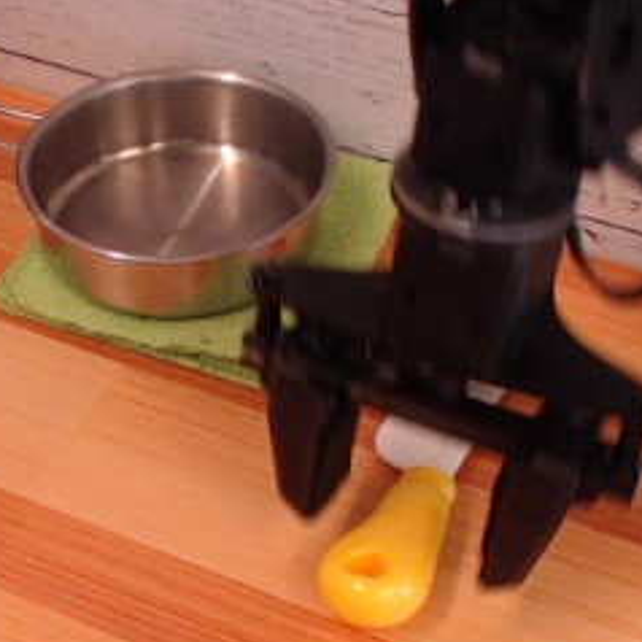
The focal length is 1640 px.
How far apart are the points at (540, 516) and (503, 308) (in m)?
0.056
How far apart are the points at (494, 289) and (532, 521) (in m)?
0.063
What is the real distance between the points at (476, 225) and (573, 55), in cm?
3.9
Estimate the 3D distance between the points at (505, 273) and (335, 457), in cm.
9.3
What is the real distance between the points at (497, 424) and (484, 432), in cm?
0.4
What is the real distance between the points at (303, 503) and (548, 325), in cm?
8.1
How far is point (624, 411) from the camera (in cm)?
36.8
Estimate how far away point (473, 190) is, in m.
0.345
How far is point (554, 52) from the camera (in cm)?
32.8
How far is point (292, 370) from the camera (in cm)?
40.0
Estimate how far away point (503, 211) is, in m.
0.342
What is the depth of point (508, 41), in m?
0.331
